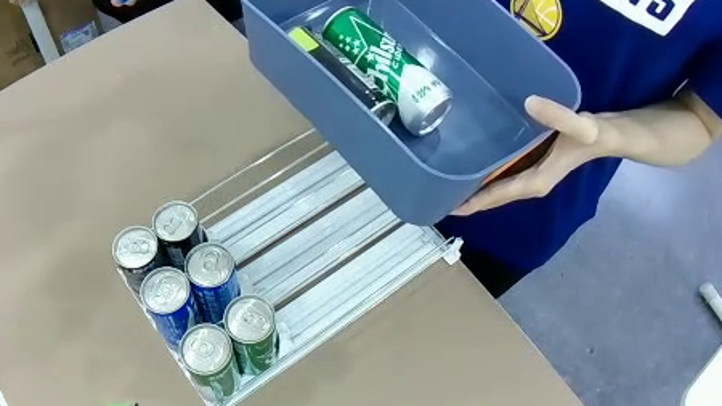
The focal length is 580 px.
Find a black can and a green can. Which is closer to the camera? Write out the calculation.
Black can: at (177, 222), depth: about 63.3 cm
Green can: at (422, 98), depth: about 46.0 cm
Depths: 46.0 < 63.3
Answer: green can
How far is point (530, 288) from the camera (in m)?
1.735
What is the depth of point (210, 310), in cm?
61.8
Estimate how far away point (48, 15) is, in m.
1.819
